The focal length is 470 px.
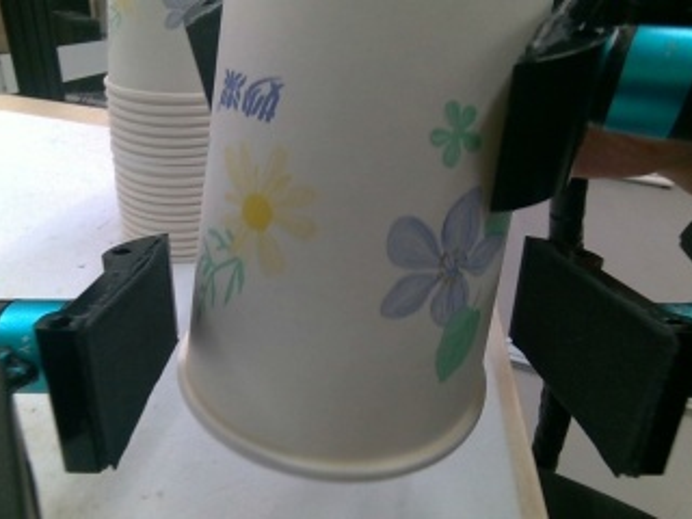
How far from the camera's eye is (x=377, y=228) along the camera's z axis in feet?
0.21

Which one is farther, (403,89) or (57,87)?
(57,87)

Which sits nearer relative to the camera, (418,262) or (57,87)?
(418,262)

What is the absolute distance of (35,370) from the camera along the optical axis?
0.07 meters

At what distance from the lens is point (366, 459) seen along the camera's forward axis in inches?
3.28

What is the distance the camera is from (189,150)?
0.769ft

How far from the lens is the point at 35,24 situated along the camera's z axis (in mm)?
1080

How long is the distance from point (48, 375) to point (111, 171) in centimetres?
34.4

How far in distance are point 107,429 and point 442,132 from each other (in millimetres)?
68

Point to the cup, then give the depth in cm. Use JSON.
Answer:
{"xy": [342, 217], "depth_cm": 6.3}

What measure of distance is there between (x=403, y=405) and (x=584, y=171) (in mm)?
158

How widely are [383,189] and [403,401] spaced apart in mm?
42

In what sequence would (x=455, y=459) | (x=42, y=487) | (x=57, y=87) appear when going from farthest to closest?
(x=57, y=87)
(x=455, y=459)
(x=42, y=487)

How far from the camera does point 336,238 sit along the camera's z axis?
2.52 inches

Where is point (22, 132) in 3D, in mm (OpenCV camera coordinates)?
(-301, -118, 409)

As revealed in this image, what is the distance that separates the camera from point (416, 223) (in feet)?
0.21

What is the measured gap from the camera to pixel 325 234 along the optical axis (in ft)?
0.21

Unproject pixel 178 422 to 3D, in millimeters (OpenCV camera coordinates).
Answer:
(-65, 63, 176)
